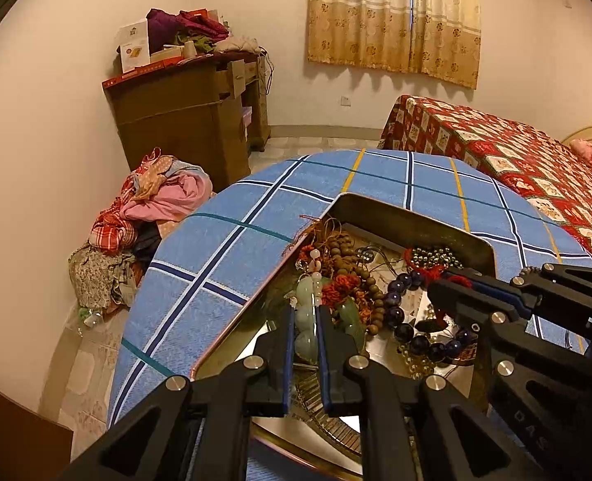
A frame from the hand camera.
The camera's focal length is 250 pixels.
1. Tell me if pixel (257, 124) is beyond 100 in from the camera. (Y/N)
N
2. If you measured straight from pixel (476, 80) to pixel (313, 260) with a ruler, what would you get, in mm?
2469 mm
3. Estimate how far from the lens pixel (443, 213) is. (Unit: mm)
267 mm
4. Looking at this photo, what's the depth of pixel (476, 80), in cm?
144.8 cm
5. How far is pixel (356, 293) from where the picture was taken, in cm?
16.8 cm
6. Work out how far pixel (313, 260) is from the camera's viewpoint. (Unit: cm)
16.3 cm
